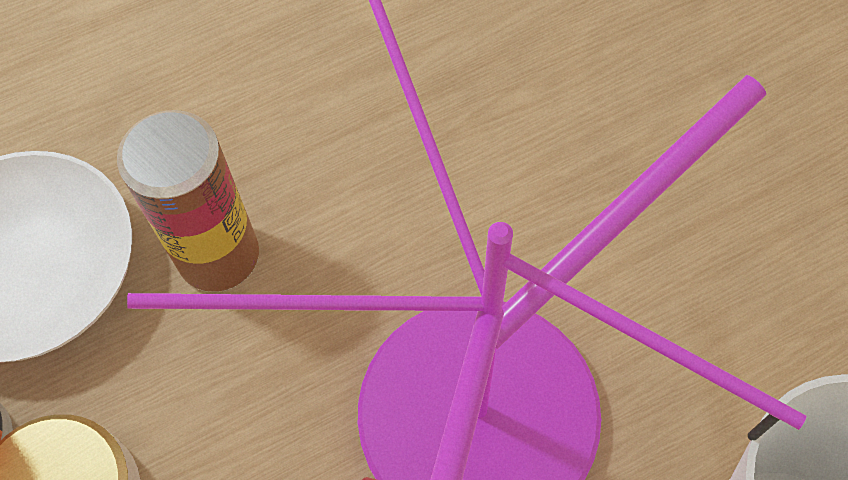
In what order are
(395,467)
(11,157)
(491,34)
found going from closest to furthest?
(395,467) < (11,157) < (491,34)

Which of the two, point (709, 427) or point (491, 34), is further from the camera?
point (491, 34)

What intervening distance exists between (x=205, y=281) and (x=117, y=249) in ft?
0.210

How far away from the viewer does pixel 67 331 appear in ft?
1.951

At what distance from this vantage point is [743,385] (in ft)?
1.138

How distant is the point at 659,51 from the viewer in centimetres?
69.3

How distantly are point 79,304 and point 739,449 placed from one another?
40.9cm

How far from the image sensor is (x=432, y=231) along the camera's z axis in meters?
0.635

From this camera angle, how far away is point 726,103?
0.448 metres

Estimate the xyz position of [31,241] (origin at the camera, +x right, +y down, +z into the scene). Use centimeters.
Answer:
(-25.3, 0.1, 63.2)

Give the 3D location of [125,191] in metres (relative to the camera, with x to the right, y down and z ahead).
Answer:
(-0.198, -0.032, 0.652)

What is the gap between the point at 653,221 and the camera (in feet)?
2.084

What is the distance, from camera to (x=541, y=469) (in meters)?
0.554

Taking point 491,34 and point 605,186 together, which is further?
point 491,34

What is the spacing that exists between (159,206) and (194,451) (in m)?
0.156

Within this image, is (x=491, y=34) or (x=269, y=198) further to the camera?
(x=491, y=34)

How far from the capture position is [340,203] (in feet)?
2.116

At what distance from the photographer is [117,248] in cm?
61.6

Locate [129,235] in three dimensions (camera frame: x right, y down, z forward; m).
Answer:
(-0.179, -0.003, 0.597)

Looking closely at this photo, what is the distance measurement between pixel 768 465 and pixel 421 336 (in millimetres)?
213

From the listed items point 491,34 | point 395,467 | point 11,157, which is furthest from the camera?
point 491,34

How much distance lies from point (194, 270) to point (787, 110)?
0.408 meters

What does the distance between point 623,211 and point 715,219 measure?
0.210 m
